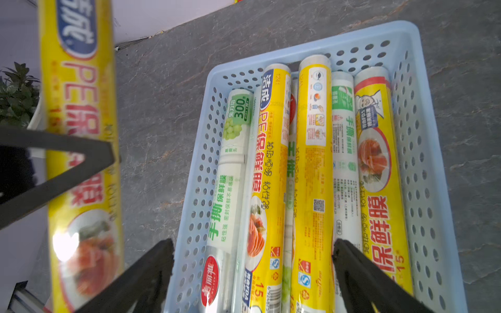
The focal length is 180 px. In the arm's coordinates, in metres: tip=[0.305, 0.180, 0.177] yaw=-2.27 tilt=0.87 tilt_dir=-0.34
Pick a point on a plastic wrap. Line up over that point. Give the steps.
Plastic wrap: pixel (315, 162)
Going straight down, the gripper lands at: (292, 236)
Error right in the picture ≈ 0.034 m
Error up in the picture ≈ 0.067 m
Picture right, in the arm's axes = (cos(yaw), sin(yaw)) = (cos(-2.27), sin(-2.27)) = (-0.644, -0.765)
Picture up, in the arm's axes = (-sin(yaw), cos(yaw)) = (0.765, -0.644)
Move = error right × picture right + error up × picture up = 0.034 × (-0.644, -0.765) + 0.067 × (0.765, -0.644) = (0.029, -0.069) m
Goal = tip + move = (0.305, 0.180) + (0.029, -0.069) = (0.334, 0.111) m
Distance to move = √(0.029² + (-0.069)²) = 0.075 m
Lined up to begin with (within 0.02 m)? 0.075 ≥ 0.02, so no
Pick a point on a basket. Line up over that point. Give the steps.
Basket: pixel (433, 129)
Going straight down, the gripper lands at: (292, 236)
Error right in the picture ≈ 0.130 m
Error up in the picture ≈ 0.083 m
Picture right, in the arm's axes = (cos(yaw), sin(yaw)) = (cos(-2.27), sin(-2.27)) = (-0.644, -0.765)
Picture up, in the arm's axes = (-sin(yaw), cos(yaw)) = (0.765, -0.644)
Move = error right × picture right + error up × picture up = 0.130 × (-0.644, -0.765) + 0.083 × (0.765, -0.644) = (-0.020, -0.153) m
Goal = tip + move = (0.305, 0.180) + (-0.020, -0.153) = (0.285, 0.027) m
Distance to move = √((-0.020)² + (-0.153)²) = 0.154 m
Lined up to begin with (within 0.02 m)? 0.154 ≥ 0.02, so no
